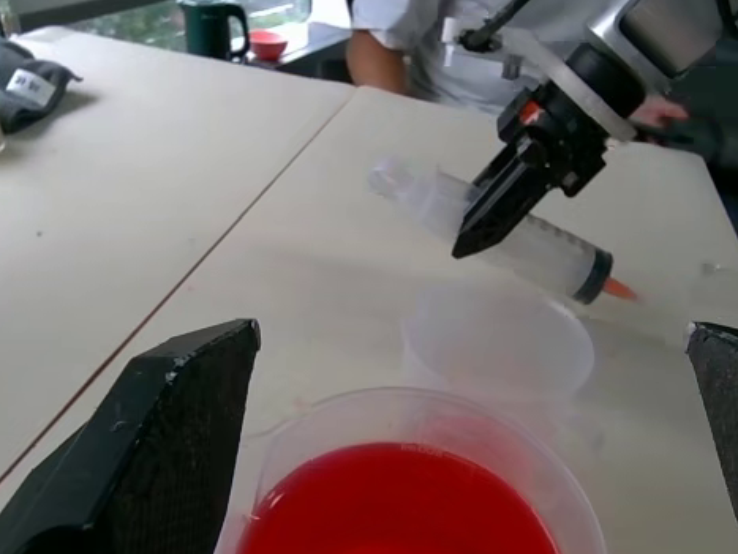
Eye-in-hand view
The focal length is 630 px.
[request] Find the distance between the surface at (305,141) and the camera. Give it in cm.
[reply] The surface at (305,141) sits about 57.4cm away.
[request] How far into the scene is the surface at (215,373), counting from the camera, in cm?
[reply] Roughly 8.4cm.
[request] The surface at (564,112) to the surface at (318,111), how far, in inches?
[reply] Estimated: 14.5in.
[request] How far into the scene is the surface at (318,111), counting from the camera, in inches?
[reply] Approximately 25.2in.
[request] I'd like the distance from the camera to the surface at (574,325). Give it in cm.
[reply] 38.3cm from the camera.
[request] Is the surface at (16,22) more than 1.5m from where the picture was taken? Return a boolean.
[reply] false
